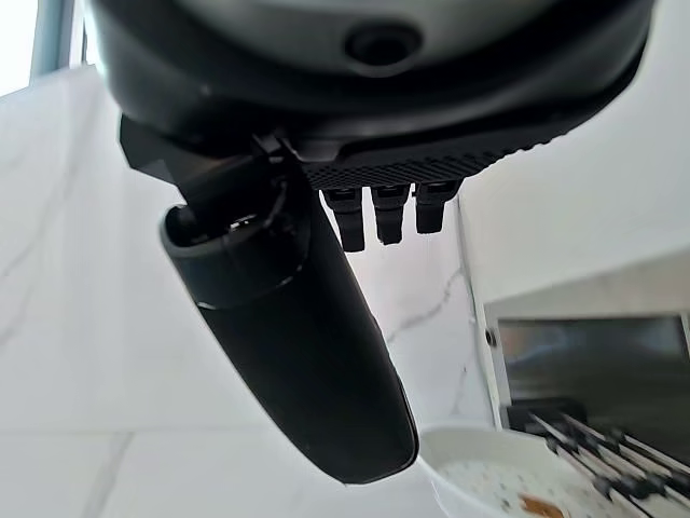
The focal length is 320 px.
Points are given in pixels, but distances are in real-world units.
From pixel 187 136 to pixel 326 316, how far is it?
0.038 meters

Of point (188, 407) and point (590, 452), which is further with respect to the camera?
point (188, 407)

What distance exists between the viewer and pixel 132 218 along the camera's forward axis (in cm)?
69.0

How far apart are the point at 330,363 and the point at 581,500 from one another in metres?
0.248

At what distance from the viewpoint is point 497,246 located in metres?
0.412

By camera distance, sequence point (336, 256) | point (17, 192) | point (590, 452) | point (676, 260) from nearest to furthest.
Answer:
point (336, 256), point (676, 260), point (590, 452), point (17, 192)

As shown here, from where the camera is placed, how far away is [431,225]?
0.166m

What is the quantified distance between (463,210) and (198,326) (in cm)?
53.6

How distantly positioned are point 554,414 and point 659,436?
0.133m

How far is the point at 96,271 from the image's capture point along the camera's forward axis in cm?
68.9

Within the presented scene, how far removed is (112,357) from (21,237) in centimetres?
39.8

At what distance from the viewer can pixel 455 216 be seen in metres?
0.575

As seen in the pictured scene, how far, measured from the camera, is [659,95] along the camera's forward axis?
160mm

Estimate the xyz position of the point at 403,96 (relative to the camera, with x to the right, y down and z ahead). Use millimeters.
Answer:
(9, -26, 47)

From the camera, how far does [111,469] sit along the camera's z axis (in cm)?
61.0

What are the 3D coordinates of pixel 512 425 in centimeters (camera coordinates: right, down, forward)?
(19.6, 17.8, 37.4)

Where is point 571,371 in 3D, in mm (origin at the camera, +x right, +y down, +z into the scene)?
(241, 106, 341)

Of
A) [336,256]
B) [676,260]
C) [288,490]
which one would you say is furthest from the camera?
[288,490]

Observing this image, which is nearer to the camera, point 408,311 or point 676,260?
point 676,260

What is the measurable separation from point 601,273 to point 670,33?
0.121 m

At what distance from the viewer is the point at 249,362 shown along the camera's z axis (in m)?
0.063

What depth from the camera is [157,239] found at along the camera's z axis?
2.194ft

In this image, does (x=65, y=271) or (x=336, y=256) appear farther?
(x=65, y=271)
